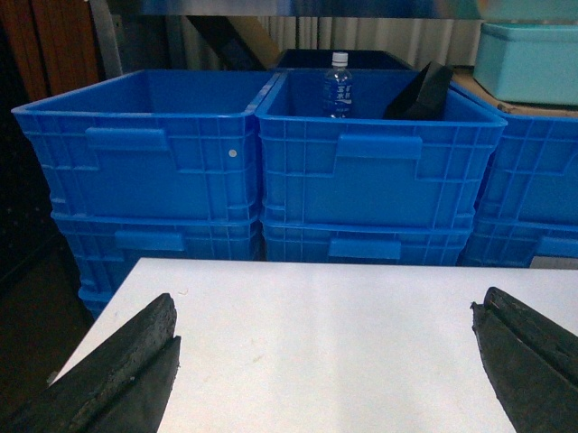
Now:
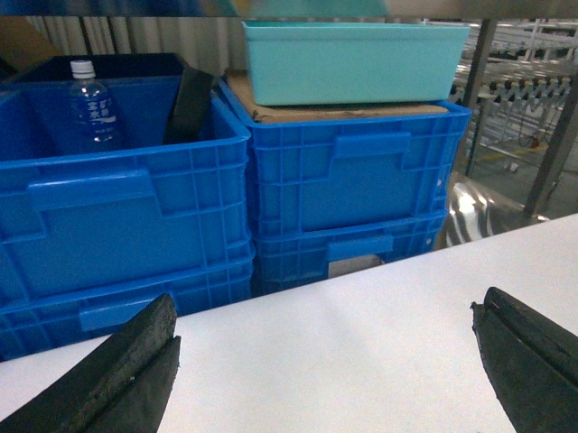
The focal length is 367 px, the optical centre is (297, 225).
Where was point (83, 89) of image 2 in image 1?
[335, 75]
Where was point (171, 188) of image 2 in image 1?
[430, 157]
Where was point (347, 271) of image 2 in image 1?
[551, 267]
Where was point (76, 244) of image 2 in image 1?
[347, 187]
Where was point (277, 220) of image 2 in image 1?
[497, 204]
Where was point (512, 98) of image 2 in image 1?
out of view
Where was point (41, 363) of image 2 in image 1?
[301, 270]
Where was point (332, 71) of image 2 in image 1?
out of view
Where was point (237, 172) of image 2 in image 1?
[485, 153]
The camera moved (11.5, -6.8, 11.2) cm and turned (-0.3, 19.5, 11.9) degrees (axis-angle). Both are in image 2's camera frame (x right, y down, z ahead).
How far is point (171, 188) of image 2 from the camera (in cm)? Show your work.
In image 1: (430, 157)
Lens distortion: small
With the camera's turn undone = (430, 157) rotated by (0.3, -19.5, -11.9) degrees = (285, 147)
Parallax in x = 285 - 171 = 114 px
Pixels from centre = 285 - 297 = -12 px
Depth = (focal length × move right - pixels from centre × move ahead) / parallax = (367 × 11.5 - (-12) × 11.2) / 114 = (4220.5 - (-134.4)) / 114 = 4354.9 / 114 = 38.2 cm
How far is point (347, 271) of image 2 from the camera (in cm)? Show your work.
In image 1: (551, 267)
Lens distortion: small
With the camera's turn undone = (551, 267) rotated by (0.3, -19.5, -11.9) degrees = (400, 225)
Parallax in x = 400 - 347 = 53 px
Pixels from centre = 400 - 297 = 103 px
Depth = (focal length × move right - pixels from centre × move ahead) / parallax = (367 × 11.5 - 103 × 11.2) / 53 = (4220.5 - 1153.6) / 53 = 3066.9 / 53 = 57.9 cm
